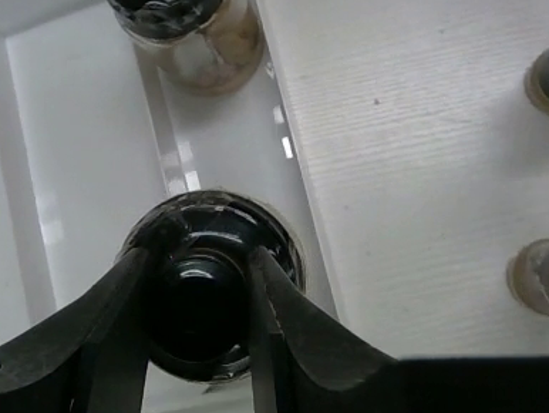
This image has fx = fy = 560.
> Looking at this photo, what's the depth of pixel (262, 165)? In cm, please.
Maybe 33.6 centimetres.
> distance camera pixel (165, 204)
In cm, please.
I'd say 17.1 centimetres.
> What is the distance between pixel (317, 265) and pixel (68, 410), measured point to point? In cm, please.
Just about 26.6 centimetres.
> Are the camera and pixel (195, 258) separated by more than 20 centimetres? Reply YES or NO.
NO
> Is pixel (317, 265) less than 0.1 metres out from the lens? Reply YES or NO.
NO
